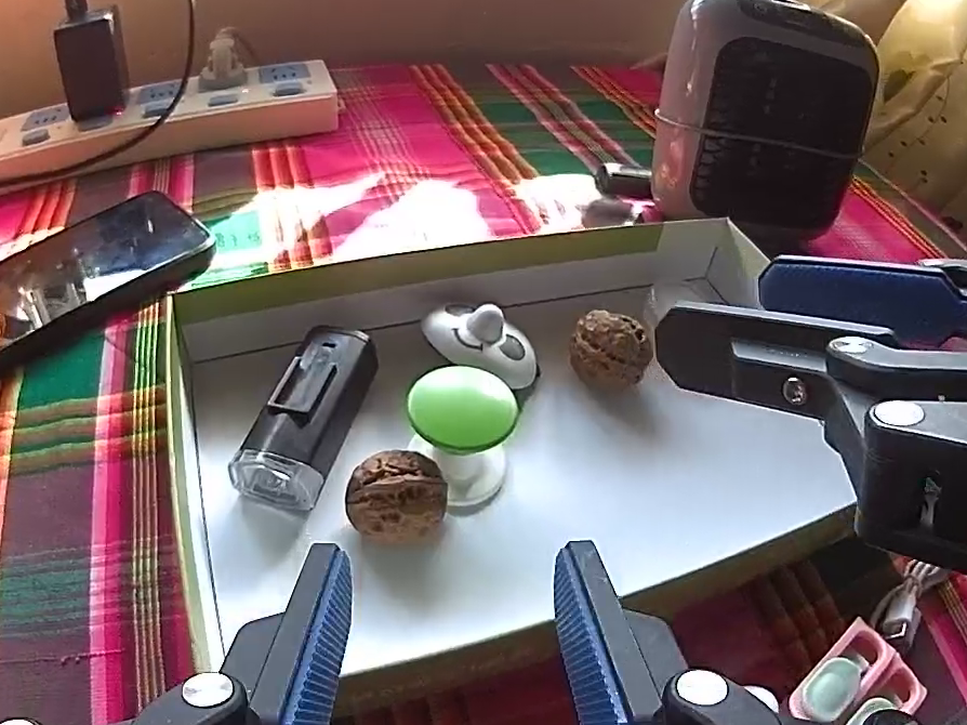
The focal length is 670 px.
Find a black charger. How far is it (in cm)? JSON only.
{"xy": [91, 63], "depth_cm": 32.4}
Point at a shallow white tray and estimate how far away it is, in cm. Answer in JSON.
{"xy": [711, 523], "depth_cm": 21.1}
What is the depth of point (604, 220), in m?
0.330
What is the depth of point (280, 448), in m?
0.194
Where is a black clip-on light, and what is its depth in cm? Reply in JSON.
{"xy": [305, 420], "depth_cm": 20.1}
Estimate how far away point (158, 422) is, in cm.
22.5
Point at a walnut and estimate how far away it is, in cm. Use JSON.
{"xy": [397, 496], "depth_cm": 18.5}
